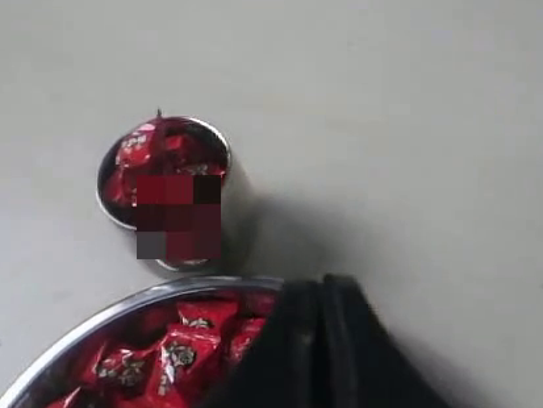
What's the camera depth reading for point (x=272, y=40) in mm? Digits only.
455
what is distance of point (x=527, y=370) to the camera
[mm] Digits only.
320
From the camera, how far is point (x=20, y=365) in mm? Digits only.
371
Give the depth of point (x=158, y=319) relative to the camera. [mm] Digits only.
341
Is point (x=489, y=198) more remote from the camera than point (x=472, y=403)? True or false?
True.
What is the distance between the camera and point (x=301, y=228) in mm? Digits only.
380
